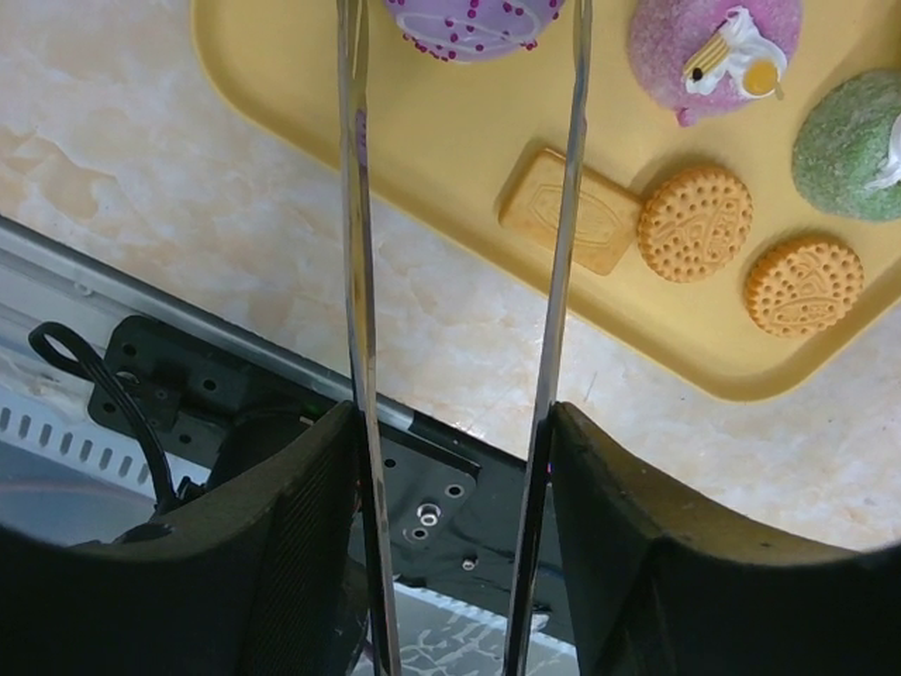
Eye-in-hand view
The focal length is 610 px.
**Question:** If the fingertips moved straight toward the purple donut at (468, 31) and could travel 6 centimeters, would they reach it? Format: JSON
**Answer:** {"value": false}

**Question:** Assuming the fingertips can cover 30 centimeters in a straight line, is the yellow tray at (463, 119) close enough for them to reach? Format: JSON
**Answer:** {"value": true}

